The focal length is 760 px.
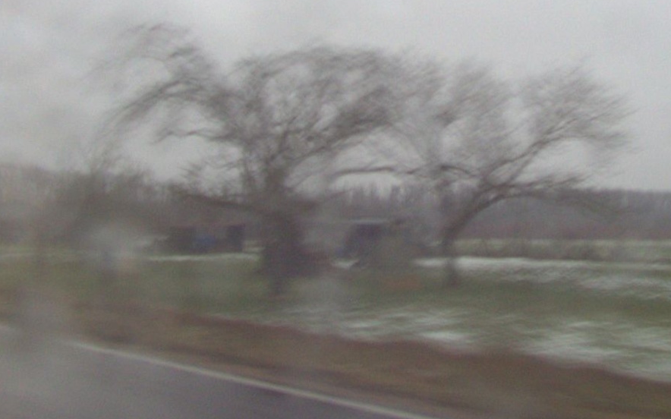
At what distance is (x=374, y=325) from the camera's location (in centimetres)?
1721

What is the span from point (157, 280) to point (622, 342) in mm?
23457

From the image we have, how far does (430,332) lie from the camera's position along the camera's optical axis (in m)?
16.0

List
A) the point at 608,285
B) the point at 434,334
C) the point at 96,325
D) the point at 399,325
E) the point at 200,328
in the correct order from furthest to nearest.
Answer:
the point at 608,285, the point at 399,325, the point at 434,334, the point at 200,328, the point at 96,325

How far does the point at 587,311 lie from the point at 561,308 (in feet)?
3.11

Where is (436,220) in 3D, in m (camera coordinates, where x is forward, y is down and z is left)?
(30.73, 0.43, -4.16)

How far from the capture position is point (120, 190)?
75038mm

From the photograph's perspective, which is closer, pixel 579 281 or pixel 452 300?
pixel 452 300

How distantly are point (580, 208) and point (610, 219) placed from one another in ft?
9.67

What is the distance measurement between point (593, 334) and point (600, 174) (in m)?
13.2

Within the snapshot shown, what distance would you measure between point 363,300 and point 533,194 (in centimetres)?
1018

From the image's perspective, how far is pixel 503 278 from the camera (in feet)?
118

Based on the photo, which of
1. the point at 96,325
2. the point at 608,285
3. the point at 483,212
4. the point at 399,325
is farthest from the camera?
the point at 608,285

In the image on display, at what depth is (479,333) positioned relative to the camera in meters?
15.7

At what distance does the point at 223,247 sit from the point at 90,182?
2529 centimetres

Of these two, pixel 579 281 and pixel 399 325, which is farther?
pixel 579 281

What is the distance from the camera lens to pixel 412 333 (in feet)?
52.1

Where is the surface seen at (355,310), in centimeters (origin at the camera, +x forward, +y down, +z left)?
(2042, 264, -58)

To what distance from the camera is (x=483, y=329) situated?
16.3m

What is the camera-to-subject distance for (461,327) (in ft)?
54.5

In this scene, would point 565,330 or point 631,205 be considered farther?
point 631,205

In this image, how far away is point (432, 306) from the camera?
22.1 m

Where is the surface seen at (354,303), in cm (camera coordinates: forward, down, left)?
(2291, 275, -60)
